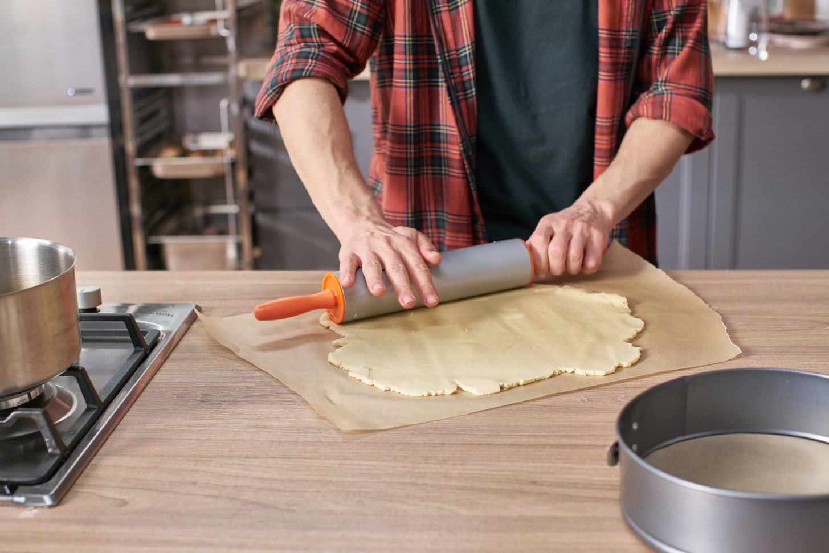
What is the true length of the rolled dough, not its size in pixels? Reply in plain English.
0.41 m.
